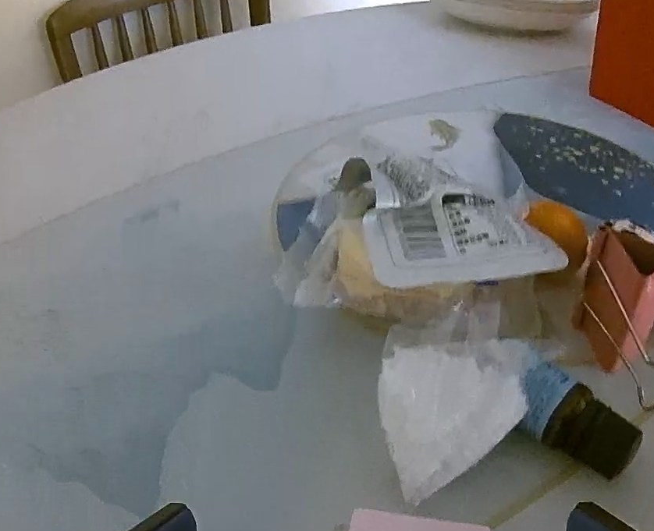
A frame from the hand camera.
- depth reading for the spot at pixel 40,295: 28 centimetres
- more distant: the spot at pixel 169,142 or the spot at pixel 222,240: The spot at pixel 169,142
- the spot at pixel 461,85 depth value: 45 centimetres
